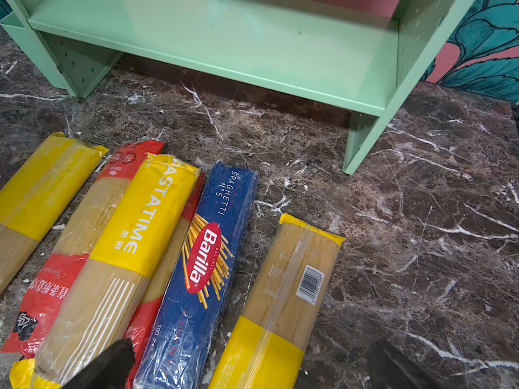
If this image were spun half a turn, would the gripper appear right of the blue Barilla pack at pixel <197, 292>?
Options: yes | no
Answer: no
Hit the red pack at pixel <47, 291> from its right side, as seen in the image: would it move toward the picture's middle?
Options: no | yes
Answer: no
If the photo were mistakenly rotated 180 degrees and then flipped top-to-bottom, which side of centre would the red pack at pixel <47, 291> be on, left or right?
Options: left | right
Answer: right
